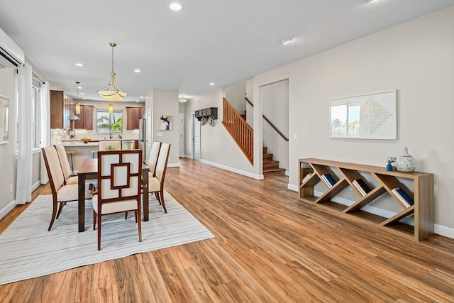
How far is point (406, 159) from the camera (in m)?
2.99
